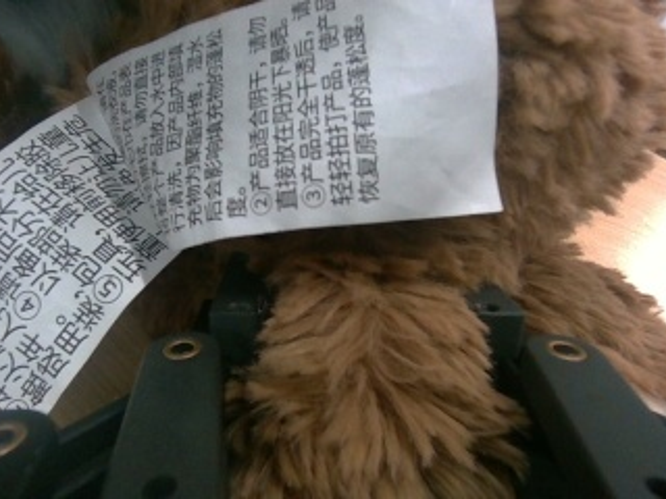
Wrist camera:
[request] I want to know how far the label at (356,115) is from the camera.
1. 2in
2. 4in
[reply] 2
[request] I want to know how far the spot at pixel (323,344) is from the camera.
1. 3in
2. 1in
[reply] 1
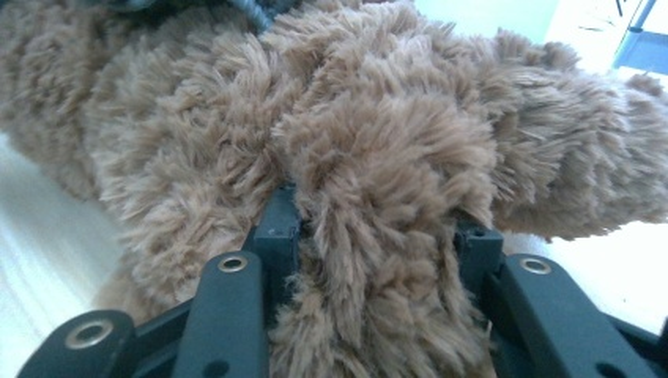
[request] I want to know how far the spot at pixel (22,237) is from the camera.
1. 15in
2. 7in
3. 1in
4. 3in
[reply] 2
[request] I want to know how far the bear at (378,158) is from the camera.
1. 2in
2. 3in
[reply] 2
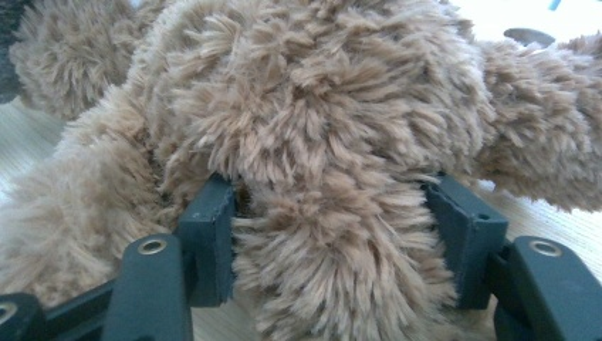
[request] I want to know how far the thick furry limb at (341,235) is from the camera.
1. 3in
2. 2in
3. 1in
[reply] 1
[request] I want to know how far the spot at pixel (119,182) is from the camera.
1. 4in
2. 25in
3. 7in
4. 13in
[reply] 1
